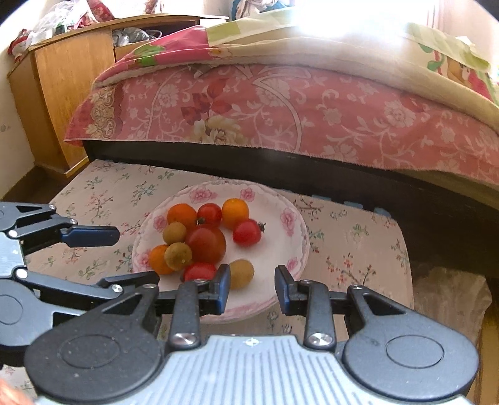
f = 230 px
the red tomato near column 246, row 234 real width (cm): 2.9
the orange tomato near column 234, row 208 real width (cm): 3.0
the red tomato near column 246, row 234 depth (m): 0.241
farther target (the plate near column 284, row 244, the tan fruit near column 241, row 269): plate
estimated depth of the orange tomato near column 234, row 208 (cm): 25.4
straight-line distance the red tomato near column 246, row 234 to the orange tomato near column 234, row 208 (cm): 3.3
